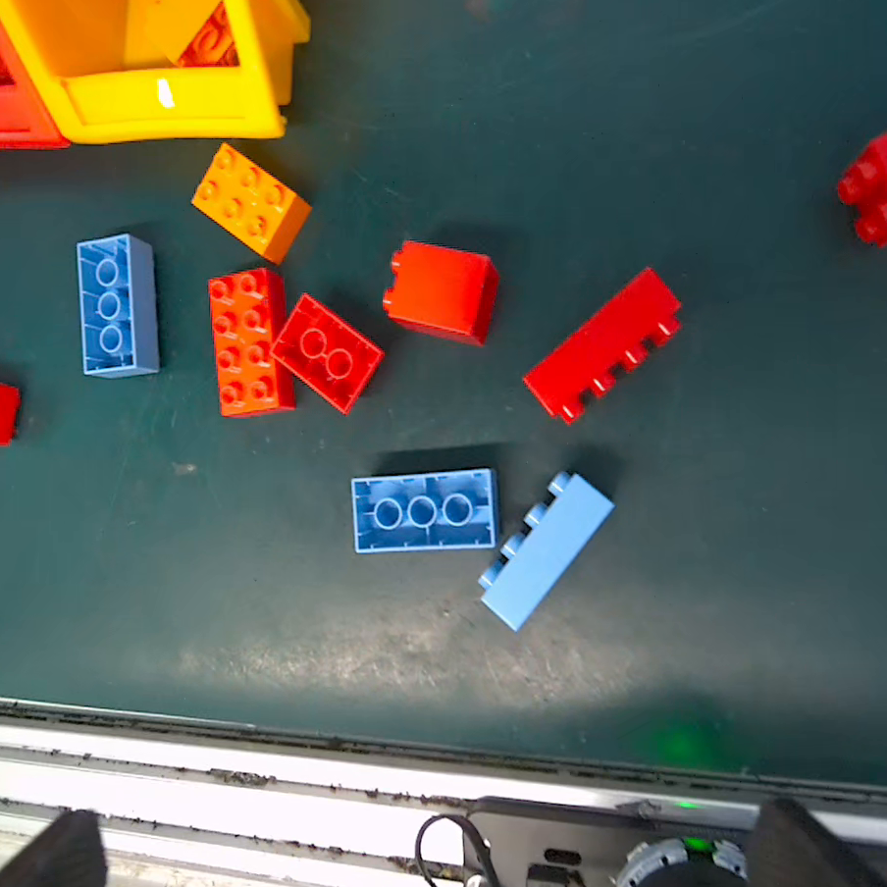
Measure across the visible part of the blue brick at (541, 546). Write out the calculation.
Actual size ≈ 6.1 cm
Endpoints: (493, 610), (590, 484)
Apparent size = √((590 - 493)² + (610 - 484)²) = 159 px
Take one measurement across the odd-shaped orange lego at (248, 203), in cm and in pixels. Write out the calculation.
Actual size ≈ 5.2 cm
Endpoints: (208, 172), (295, 238)
Apparent size = √((295 - 208)² + (238 - 172)²) = 109 px
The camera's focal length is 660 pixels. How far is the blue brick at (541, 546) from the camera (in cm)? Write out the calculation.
Depth = focal length × actual size / apparent size = 660 × 6.1 / 159 = 25.3 cm
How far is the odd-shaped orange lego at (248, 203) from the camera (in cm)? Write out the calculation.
Depth = focal length × actual size / apparent size = 660 × 5.2 / 109 = 31.5 cm
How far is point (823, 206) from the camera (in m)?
0.265
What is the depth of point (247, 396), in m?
0.317
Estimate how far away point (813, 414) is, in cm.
26.7
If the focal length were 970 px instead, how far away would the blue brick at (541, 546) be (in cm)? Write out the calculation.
Depth = focal length × actual size / apparent size = 970 × 6.1 / 159 = 37.2 cm
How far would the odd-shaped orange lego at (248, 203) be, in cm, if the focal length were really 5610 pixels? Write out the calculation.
Depth = focal length × actual size / apparent size = 5610 × 5.2 / 109 = 267.6 cm
